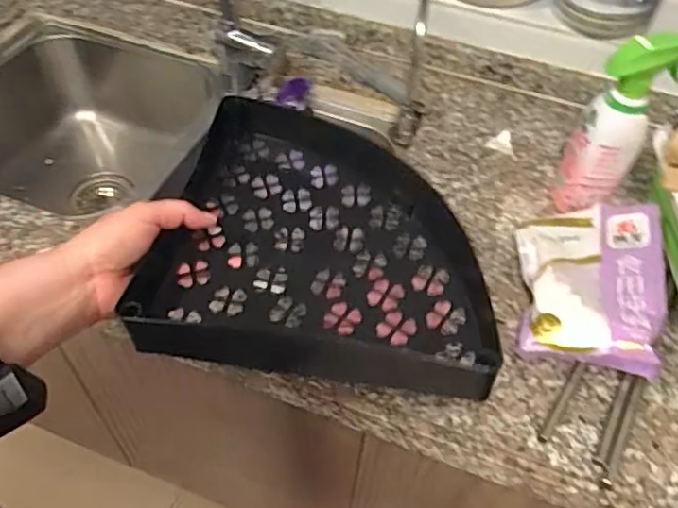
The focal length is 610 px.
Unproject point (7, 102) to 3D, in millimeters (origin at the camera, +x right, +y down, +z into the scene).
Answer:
(-605, -276, 1102)

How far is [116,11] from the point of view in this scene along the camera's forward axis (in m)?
1.055

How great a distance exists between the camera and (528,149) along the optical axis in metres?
0.851

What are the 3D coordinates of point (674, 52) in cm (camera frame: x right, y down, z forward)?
(34.0, -20.4, 61.2)

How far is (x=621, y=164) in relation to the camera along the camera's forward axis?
698 millimetres

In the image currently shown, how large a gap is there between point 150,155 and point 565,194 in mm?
762

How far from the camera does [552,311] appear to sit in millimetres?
635

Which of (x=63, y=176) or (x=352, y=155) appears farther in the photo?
(x=63, y=176)

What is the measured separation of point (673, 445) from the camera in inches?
23.16

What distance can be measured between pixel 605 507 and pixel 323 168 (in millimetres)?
402

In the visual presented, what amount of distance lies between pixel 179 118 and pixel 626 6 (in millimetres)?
744

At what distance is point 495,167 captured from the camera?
825mm

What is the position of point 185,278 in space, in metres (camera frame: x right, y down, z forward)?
(-0.122, 0.019, 0.480)

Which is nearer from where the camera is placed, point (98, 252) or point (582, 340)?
point (98, 252)

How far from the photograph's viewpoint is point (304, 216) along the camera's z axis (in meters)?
0.527

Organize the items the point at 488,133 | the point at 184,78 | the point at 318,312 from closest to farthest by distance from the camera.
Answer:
the point at 318,312
the point at 488,133
the point at 184,78

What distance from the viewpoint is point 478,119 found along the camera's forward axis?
89.4 centimetres

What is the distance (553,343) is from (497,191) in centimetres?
25.0

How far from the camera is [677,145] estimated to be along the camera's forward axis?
2.054 ft

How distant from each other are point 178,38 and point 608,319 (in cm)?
79.5

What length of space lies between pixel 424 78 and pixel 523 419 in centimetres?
57.3

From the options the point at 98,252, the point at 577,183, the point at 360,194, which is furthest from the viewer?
the point at 577,183

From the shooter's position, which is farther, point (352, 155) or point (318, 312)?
point (352, 155)
